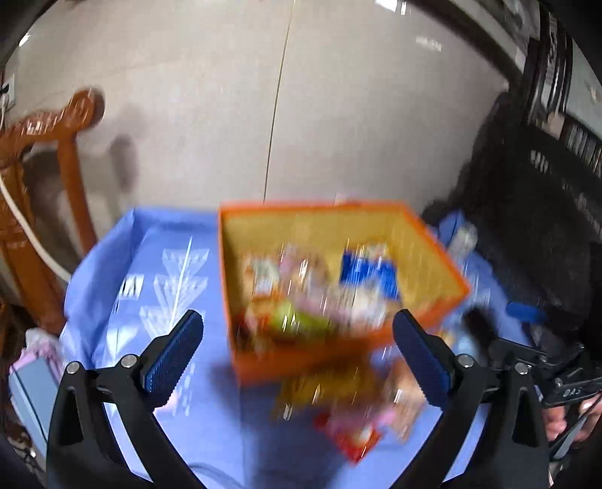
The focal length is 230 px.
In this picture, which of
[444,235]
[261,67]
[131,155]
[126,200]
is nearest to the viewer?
[261,67]

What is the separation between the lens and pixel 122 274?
1.051 ft

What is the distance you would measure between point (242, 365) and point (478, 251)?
2.037ft

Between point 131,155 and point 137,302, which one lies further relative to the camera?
point 131,155

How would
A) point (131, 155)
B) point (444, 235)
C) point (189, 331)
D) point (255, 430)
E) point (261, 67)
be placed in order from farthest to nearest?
point (444, 235), point (131, 155), point (261, 67), point (255, 430), point (189, 331)

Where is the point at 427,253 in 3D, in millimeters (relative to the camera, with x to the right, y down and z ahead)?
(228, 10, 359)

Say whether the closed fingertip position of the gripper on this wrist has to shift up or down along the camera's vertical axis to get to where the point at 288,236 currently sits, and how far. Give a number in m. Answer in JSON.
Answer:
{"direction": "up", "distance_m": 0.054}

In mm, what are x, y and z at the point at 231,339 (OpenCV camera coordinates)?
(-56, 79, 181)

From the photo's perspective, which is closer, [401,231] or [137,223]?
[137,223]

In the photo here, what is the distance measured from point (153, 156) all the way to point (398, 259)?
1.700 ft

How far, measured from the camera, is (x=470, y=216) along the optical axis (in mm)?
511

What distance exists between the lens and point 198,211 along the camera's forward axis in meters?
0.46

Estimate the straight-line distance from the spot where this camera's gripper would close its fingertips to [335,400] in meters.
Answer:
0.15

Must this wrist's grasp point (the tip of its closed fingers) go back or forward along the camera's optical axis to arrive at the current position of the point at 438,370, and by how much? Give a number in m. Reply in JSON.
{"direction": "back", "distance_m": 0.069}

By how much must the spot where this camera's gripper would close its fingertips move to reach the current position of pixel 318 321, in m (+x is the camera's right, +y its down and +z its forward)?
(0.027, 0.061, 0.157)

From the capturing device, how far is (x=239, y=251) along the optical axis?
0.38 m

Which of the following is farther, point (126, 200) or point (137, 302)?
point (126, 200)

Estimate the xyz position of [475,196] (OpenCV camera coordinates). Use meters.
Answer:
(0.475, -0.137, 0.472)

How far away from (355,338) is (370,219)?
266 mm

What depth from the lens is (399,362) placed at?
273mm

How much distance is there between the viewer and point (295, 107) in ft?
1.15

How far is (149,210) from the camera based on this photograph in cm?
35.5

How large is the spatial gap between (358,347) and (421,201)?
0.49 m

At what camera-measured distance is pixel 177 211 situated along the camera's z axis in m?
0.39

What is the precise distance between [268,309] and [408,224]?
29.7 centimetres

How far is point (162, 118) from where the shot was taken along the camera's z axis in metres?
0.30

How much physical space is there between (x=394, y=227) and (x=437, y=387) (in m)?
0.42
